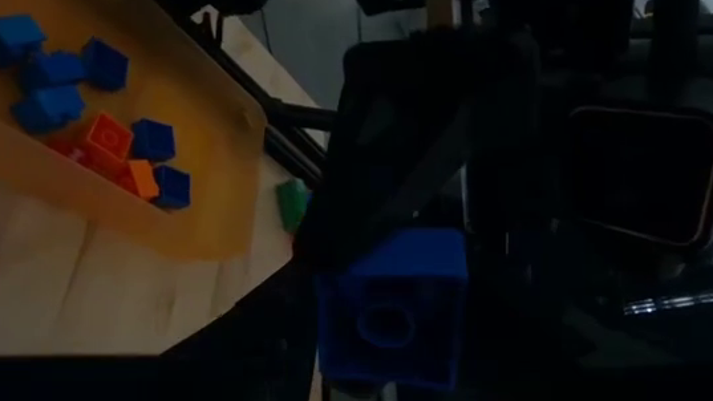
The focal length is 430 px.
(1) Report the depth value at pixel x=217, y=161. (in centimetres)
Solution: Approx. 46.9 cm.
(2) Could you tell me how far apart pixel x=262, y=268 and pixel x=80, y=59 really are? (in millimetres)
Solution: Approx. 275 mm.
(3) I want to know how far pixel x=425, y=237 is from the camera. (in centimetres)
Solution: Approx. 10.3 cm.
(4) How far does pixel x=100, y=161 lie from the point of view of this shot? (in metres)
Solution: Approx. 0.348 m.
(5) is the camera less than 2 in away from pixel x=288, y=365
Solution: No.
